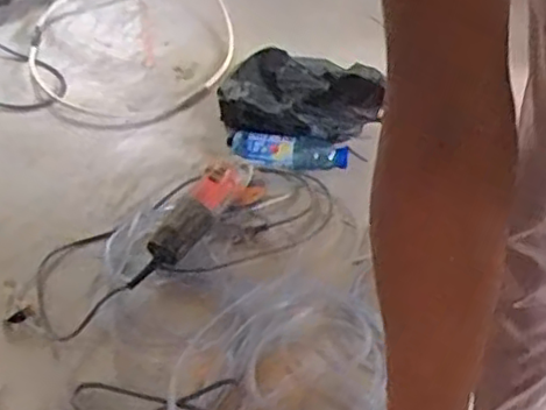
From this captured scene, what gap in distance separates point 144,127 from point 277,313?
1.948ft

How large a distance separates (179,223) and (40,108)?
0.555 m

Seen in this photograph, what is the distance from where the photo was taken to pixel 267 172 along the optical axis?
4.392 ft

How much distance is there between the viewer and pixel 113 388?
1054 millimetres

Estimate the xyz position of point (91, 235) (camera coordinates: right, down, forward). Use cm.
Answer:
(-29.4, 5.4, 128.9)

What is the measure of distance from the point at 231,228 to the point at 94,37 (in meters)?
0.770

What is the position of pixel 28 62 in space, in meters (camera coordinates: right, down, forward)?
(-0.518, -0.310, 1.720)

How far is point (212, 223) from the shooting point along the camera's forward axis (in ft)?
4.084

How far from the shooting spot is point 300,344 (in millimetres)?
1069

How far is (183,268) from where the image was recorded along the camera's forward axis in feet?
3.891

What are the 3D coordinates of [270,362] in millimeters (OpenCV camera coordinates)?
(1, 229, 1050)

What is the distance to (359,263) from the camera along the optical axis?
1179 millimetres

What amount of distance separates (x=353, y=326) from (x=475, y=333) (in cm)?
67.0

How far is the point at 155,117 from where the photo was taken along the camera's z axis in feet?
5.166

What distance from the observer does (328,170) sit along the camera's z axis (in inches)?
53.39

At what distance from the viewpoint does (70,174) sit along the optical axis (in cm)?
143.3
